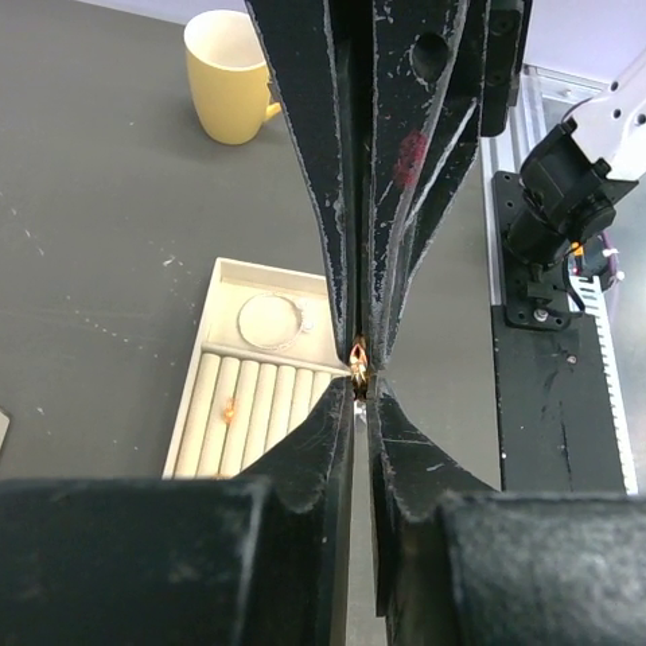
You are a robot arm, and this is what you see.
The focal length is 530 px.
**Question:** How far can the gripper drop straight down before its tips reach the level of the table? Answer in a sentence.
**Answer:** I'd estimate 0.286 m.

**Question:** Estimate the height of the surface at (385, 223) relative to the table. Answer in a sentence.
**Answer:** Its height is 0.327 m.

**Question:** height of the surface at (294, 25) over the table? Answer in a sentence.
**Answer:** Its height is 0.354 m.

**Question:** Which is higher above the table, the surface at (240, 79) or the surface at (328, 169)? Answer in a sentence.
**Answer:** It's the surface at (328, 169).

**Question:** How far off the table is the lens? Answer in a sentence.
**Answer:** It's 0.424 m up.

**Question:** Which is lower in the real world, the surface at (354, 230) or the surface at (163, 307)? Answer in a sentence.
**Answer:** The surface at (163, 307) is lower.

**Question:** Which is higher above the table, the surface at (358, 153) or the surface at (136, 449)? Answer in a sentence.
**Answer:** It's the surface at (358, 153).

